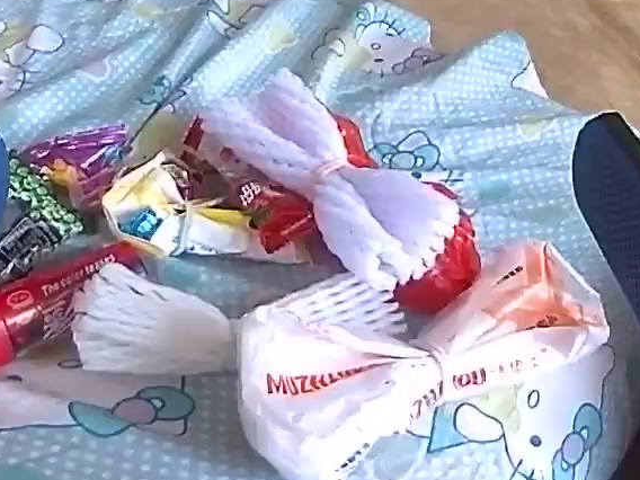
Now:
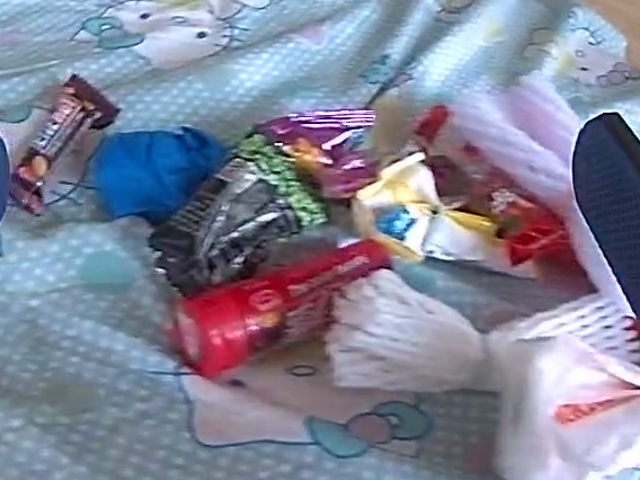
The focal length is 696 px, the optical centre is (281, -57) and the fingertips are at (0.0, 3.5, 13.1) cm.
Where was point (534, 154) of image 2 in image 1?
[275, 147]
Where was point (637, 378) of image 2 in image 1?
[387, 348]
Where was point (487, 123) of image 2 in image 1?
[232, 124]
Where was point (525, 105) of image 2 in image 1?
[274, 102]
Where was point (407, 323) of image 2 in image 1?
[134, 309]
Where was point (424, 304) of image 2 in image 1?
[159, 293]
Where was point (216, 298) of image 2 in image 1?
out of view
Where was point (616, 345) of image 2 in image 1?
[376, 318]
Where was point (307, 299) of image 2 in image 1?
[59, 297]
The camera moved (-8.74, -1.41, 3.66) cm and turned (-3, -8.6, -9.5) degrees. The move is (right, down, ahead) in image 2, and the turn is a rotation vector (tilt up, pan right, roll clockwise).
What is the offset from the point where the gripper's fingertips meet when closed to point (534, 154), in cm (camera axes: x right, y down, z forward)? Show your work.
Same point in image 1: (275, 147)
Lens distortion: too large to triangulate
Depth by eye ≈ 30.4 cm
Right of the camera ≈ 12.0 cm
Down from the camera ≈ 10.0 cm
Offset = (right, down, depth) − fingertips = (12.0, 10.0, 30.4) − (0.0, 3.5, 13.1) = (12.0, 6.5, 17.3) cm
Between the fingers? no
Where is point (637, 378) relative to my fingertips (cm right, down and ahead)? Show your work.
Same point in image 1: (387, 348)
Lens distortion: too large to triangulate
Depth by eye ≈ 19.8 cm
Right of the camera ≈ 13.4 cm
Down from the camera ≈ 16.3 cm
Offset = (right, down, depth) − fingertips = (13.4, 16.3, 19.8) − (0.0, 3.5, 13.1) = (13.4, 12.8, 6.7) cm
Between the fingers? no
